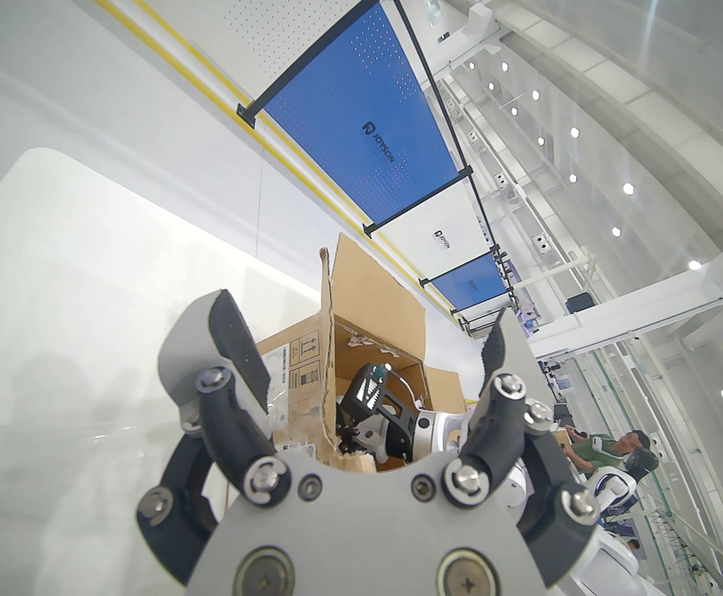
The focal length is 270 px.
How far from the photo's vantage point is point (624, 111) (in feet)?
18.520

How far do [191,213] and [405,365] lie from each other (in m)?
1.171

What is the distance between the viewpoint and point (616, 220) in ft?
21.614

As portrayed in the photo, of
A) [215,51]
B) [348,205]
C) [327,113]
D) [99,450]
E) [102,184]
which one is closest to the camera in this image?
[99,450]

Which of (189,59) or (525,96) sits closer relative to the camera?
(189,59)

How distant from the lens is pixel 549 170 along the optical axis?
7954mm

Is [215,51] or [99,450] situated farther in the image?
[215,51]

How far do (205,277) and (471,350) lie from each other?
18.344 feet

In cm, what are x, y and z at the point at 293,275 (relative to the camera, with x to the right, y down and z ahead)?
(-43.9, -13.4, 160.0)

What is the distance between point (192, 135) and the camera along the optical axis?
133.2cm

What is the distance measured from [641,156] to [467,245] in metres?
6.331

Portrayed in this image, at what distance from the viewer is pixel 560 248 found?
740.6cm

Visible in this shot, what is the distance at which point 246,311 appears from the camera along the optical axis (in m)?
0.436

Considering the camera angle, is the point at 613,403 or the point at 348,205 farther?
the point at 613,403

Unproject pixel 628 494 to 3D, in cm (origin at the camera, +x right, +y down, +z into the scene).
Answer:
(199.1, 150.5, 184.2)

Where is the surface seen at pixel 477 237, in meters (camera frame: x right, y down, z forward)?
(1.303, -0.718, 3.205)

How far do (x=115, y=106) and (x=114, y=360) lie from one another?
1379mm

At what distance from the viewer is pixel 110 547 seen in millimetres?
205

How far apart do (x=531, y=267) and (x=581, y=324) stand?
2.051m

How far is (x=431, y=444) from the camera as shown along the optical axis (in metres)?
0.332

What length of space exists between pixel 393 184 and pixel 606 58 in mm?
8499

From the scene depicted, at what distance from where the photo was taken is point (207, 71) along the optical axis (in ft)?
5.230

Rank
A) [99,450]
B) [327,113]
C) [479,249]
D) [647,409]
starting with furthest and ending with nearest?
1. [647,409]
2. [479,249]
3. [327,113]
4. [99,450]
